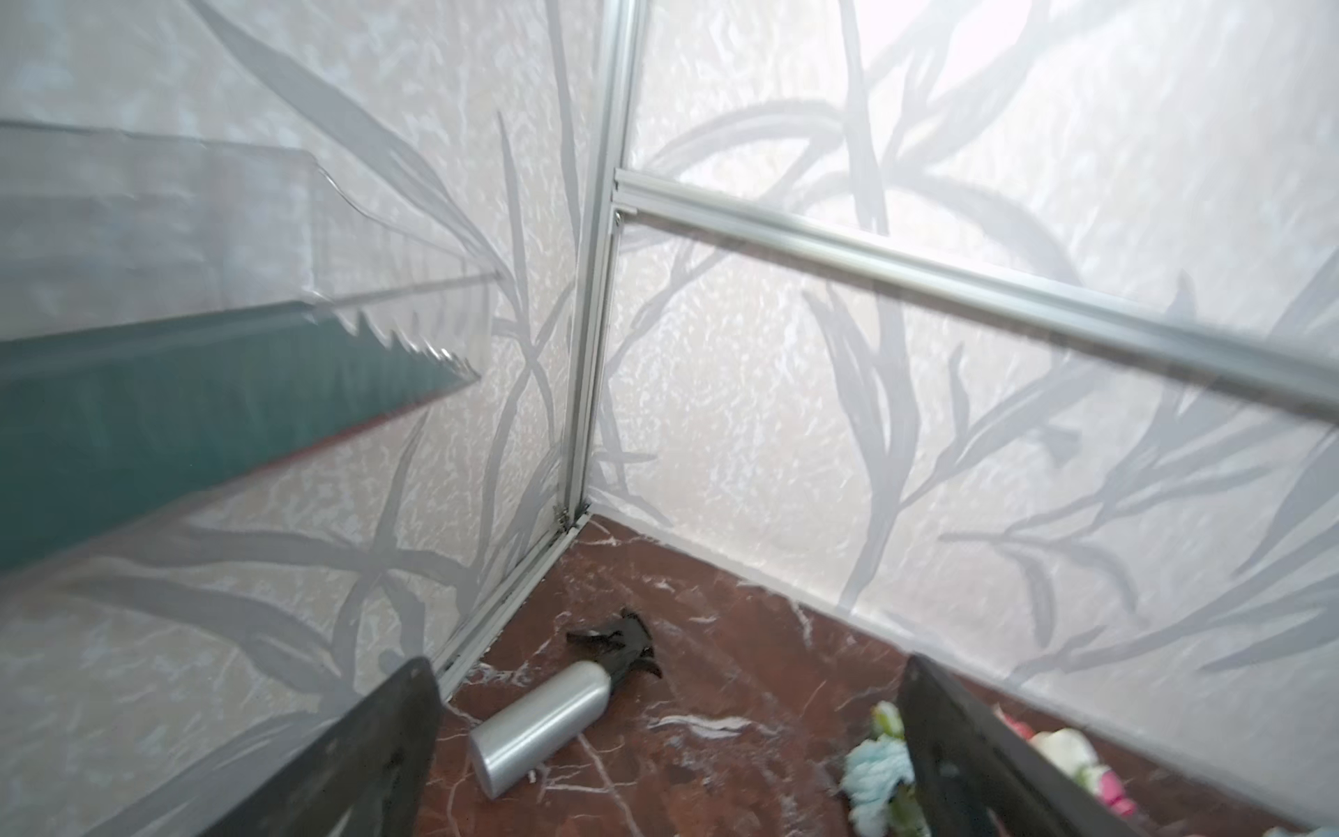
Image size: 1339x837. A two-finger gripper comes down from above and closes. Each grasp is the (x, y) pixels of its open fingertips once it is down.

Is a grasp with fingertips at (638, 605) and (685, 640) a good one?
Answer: No

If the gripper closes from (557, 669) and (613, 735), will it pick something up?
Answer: Yes

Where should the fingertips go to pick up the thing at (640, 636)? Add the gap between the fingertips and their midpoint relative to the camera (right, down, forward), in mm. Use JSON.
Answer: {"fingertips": [[564, 661], [623, 732]], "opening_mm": 83, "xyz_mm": [-68, 238, 429]}

